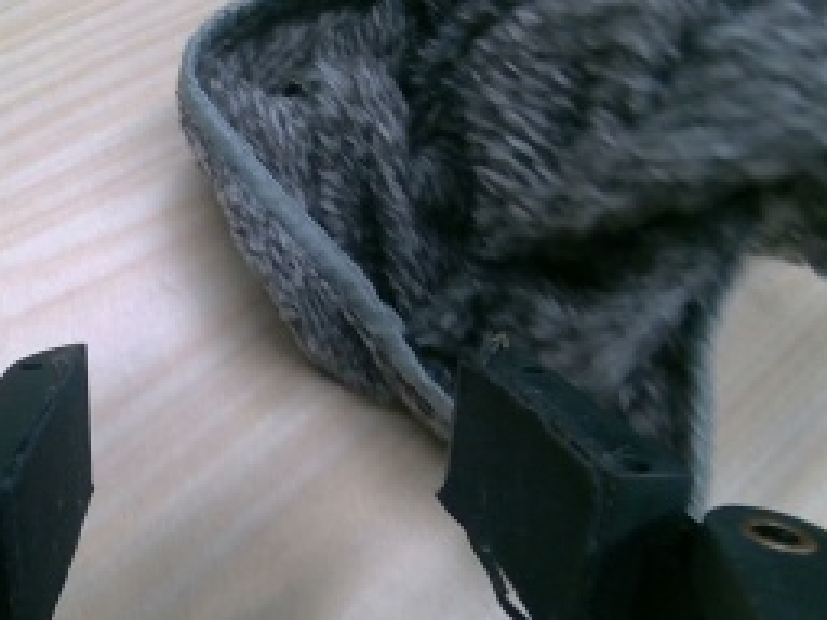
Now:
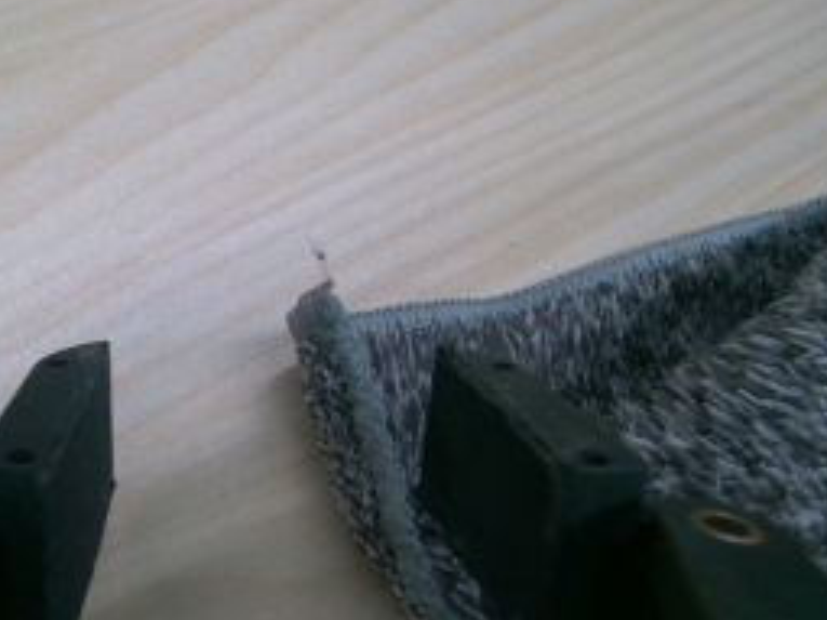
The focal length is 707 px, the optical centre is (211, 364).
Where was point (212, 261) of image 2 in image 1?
out of view
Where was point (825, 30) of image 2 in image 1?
out of view
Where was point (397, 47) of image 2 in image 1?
out of view
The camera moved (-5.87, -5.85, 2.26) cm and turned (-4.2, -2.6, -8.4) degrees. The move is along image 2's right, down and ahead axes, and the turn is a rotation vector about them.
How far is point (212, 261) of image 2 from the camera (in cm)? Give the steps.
In image 1: out of view, so can't triangulate
Depth by eye ≈ 14.0 cm
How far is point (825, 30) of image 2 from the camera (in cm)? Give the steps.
In image 1: out of view, so can't triangulate
Depth by eye ≈ 18.6 cm
